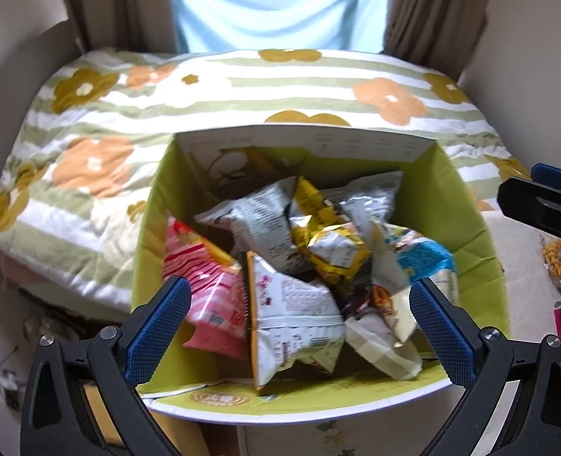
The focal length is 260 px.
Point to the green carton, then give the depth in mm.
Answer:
[476, 241], 222 mm

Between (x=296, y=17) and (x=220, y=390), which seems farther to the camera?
(x=296, y=17)

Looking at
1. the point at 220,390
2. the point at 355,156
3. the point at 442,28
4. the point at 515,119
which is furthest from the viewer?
the point at 442,28

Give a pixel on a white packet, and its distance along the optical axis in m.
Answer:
(293,308), 0.216 m

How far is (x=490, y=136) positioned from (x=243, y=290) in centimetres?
115.5

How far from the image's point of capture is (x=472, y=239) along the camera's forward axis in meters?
0.23

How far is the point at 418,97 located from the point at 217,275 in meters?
1.10

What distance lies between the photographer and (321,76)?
2.953 ft

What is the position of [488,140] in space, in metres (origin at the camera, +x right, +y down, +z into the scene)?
(0.859, -0.347, 0.770)

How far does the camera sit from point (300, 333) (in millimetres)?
209

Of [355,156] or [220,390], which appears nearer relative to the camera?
[220,390]

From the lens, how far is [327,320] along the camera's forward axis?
221 mm

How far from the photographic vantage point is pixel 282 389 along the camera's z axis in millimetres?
213

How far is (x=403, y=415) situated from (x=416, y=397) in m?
0.16

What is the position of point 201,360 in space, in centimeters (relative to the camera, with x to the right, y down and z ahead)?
(-8.3, 13.8, 23.5)

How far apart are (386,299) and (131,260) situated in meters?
0.54

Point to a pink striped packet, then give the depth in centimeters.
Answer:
(204, 296), 19.2 centimeters

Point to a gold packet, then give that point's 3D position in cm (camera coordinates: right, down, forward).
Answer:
[326, 237], at (4.4, 0.9, 24.7)

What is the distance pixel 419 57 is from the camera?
3.551 ft

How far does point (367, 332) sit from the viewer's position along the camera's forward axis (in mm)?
210

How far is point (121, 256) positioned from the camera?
525 millimetres
